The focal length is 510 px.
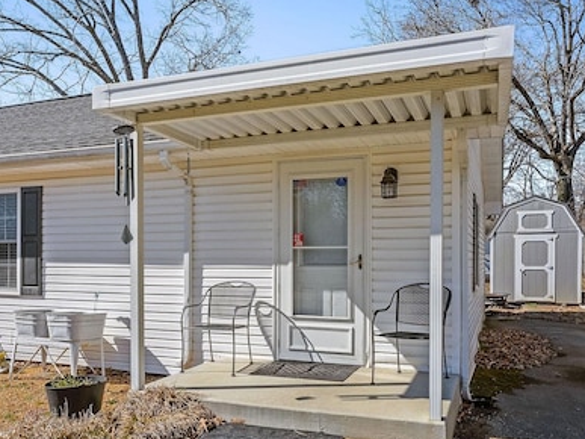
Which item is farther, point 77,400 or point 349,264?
point 349,264

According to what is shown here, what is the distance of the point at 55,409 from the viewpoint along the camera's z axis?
12.9ft

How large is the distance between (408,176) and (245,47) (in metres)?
13.8

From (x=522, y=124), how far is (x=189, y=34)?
11389 mm

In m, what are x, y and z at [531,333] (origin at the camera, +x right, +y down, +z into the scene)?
(3.99, 1.90, 8.19)

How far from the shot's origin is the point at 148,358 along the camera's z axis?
5.70 meters

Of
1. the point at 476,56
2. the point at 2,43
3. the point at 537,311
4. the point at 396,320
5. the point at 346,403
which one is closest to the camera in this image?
the point at 476,56

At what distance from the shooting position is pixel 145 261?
5.74 metres

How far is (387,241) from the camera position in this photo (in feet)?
15.5

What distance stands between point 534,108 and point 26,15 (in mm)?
15551

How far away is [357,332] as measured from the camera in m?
4.79

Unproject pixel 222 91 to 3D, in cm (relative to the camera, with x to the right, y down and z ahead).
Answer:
(-46, -86, 362)

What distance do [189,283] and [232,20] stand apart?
1334 centimetres

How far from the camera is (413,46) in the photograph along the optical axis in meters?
3.10

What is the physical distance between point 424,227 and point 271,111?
5.81 feet

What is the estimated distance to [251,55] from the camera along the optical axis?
56.6 feet

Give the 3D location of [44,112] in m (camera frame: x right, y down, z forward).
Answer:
(-3.92, -1.68, 8.67)

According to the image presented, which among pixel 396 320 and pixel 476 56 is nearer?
pixel 476 56

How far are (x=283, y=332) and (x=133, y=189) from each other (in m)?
1.99

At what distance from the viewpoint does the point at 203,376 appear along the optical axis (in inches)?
184

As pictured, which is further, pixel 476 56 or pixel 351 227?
pixel 351 227

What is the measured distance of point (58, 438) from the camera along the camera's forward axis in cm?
326

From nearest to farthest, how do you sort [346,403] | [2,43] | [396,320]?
[346,403], [396,320], [2,43]
